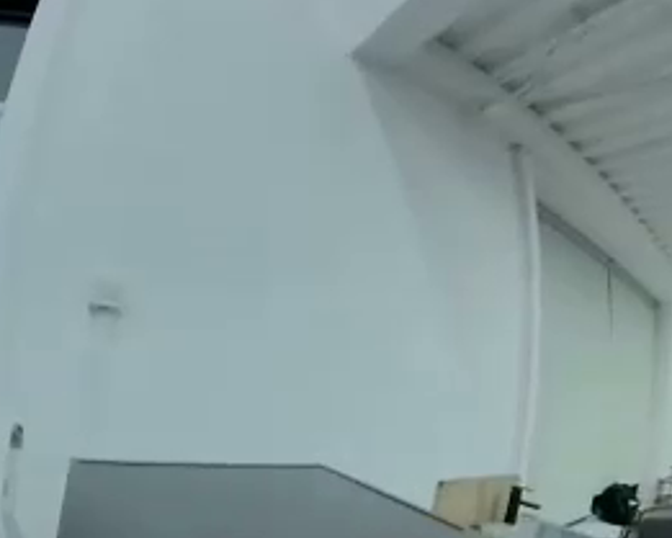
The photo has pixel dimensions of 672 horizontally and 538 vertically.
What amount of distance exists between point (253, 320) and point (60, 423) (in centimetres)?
60.7

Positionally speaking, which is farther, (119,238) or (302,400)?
(302,400)

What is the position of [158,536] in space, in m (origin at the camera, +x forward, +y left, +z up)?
(0.312, 0.169, -0.282)

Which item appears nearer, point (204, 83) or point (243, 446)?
point (243, 446)

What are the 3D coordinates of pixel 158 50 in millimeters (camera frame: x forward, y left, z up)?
(1094, 498, 720)

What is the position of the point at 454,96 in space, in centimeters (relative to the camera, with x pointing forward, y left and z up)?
(188.3, -57.5, 79.7)

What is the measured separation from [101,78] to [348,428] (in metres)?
1.33

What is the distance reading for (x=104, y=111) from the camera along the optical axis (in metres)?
0.96

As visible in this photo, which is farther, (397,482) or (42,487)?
(397,482)

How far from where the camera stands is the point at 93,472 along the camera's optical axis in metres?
0.50

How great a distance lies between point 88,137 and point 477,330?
1.59 meters

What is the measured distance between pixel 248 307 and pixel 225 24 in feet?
3.26

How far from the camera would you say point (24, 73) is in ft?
2.72

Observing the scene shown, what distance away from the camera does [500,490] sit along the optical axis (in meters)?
1.60

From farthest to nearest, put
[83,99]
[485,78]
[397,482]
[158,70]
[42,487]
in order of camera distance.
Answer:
[485,78]
[397,482]
[158,70]
[83,99]
[42,487]

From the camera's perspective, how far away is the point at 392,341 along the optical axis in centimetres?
138.8

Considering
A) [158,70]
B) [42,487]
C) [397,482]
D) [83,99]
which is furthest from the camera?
[397,482]

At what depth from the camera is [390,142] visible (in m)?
1.57

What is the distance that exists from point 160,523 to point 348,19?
1843mm

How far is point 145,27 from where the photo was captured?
3.568ft

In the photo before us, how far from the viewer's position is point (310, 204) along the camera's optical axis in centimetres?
128.5

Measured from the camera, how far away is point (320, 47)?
4.852ft

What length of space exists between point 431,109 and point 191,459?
5.549 ft
